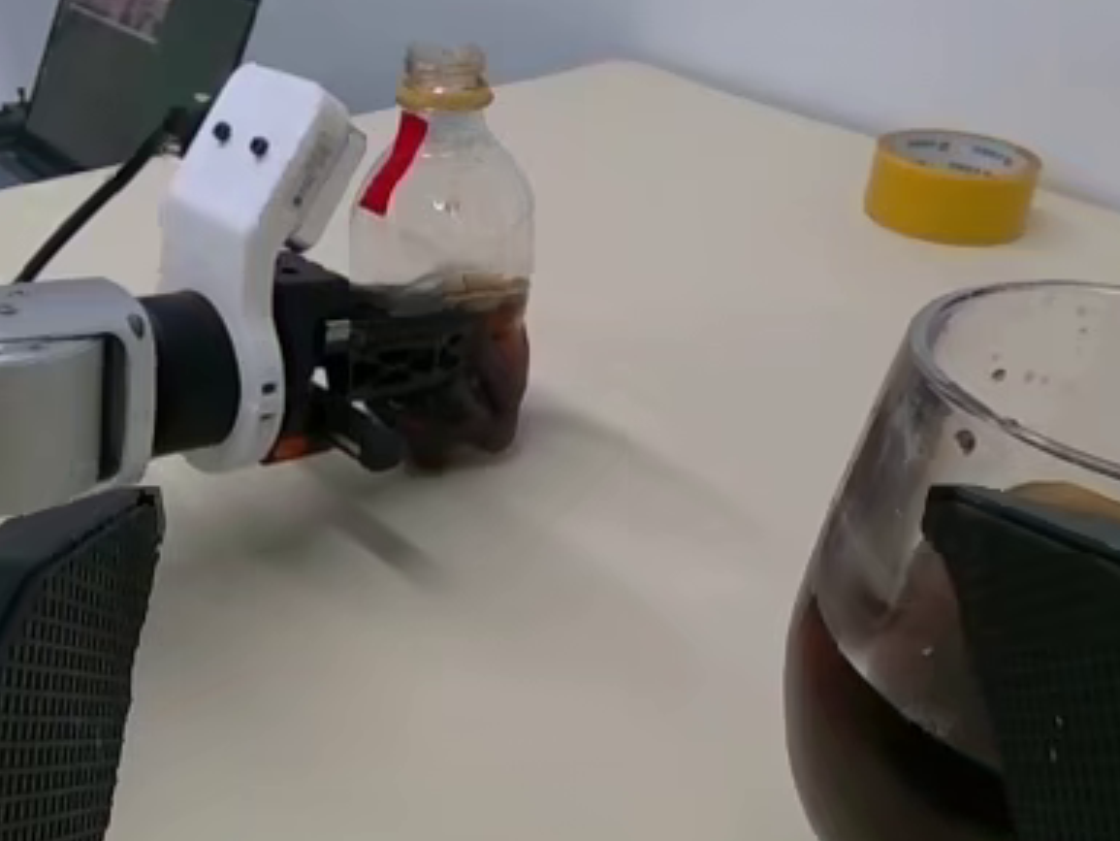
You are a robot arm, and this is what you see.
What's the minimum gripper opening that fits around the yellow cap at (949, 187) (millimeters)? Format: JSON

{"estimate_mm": 84}

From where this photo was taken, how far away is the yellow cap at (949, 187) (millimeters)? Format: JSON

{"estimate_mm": 617}

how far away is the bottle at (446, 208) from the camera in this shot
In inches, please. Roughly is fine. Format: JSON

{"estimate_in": 15}

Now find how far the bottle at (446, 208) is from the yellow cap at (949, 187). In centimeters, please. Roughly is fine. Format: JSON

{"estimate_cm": 36}

